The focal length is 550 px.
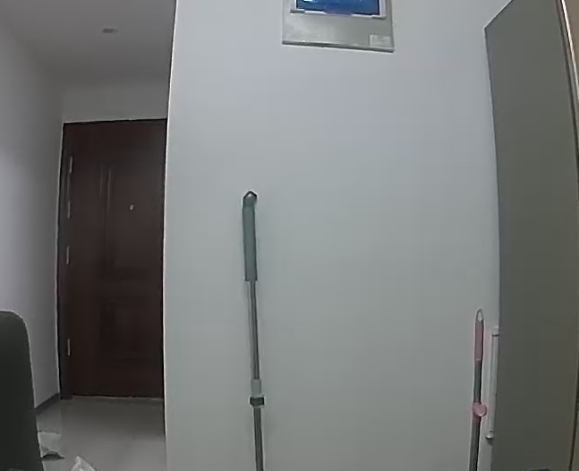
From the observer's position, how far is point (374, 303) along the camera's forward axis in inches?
58.72

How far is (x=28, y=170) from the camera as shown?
134.61 inches

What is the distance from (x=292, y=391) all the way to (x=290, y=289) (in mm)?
278

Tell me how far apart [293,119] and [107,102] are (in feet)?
10.101

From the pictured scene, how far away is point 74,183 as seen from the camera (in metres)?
4.066

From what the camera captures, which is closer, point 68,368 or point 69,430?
point 69,430

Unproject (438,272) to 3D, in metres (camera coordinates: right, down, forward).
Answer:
(0.422, 0.099, 1.514)

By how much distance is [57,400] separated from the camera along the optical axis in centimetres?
377.9

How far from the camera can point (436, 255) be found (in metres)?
1.518

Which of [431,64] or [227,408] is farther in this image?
[431,64]

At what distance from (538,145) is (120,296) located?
3.383 m

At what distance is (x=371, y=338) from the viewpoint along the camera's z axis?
1.481 metres

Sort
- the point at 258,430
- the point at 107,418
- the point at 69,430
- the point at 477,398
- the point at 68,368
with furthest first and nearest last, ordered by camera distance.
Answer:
the point at 68,368 → the point at 107,418 → the point at 69,430 → the point at 258,430 → the point at 477,398

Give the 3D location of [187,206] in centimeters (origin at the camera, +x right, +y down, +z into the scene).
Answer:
(-27.6, -8.2, 148.1)

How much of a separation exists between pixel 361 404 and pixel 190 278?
58.1cm

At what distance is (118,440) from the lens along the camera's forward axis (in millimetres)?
3010

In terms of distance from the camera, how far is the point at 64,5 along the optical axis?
272.2 centimetres

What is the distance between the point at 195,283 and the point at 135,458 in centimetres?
171.1

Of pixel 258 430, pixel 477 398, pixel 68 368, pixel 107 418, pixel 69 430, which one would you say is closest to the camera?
pixel 477 398

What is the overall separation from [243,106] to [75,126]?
3.068 meters

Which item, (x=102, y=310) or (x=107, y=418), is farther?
(x=102, y=310)

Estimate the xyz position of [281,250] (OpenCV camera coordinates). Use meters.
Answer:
(-0.022, 0.040, 1.488)

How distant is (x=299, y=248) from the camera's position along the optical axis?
4.897 ft
